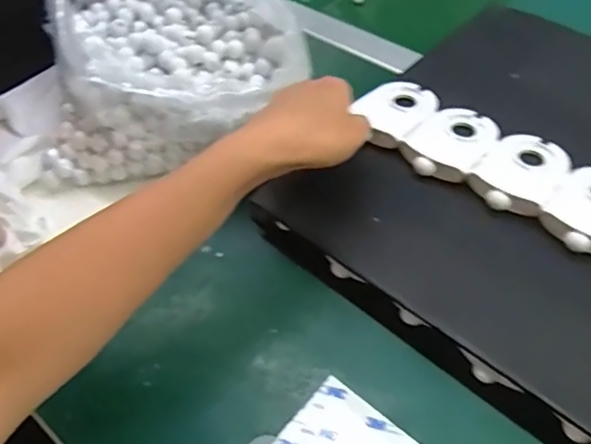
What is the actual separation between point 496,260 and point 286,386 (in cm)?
17.0

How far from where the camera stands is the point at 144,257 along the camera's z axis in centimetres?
32.5

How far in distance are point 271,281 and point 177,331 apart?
0.079 m

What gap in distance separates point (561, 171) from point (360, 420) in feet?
0.804

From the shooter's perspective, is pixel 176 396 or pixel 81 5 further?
pixel 81 5

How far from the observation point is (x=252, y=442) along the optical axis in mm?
354

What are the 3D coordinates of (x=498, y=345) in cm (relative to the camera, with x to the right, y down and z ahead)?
(13.3, 8.0, 37.3)

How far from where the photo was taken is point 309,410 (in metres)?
0.366

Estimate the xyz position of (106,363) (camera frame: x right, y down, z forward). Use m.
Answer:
(-0.130, 0.098, 0.393)

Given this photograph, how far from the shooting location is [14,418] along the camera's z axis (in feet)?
1.014

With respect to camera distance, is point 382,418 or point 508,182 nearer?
point 382,418

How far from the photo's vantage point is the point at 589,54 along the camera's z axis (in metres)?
0.545

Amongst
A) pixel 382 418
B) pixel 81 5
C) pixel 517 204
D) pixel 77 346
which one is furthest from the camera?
pixel 81 5

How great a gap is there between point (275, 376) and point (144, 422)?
88 millimetres

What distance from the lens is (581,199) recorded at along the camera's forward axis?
421 millimetres

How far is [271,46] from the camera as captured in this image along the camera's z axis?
49.3 centimetres

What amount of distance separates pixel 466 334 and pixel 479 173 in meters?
0.128

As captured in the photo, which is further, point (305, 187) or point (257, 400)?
point (305, 187)

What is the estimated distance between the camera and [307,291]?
435 millimetres

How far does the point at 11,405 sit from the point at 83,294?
2.62 inches

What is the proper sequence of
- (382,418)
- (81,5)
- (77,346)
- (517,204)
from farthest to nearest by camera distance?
(81,5), (517,204), (382,418), (77,346)

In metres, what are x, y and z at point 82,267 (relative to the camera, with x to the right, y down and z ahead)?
(-0.117, 0.025, 0.314)

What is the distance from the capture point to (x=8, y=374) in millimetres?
292
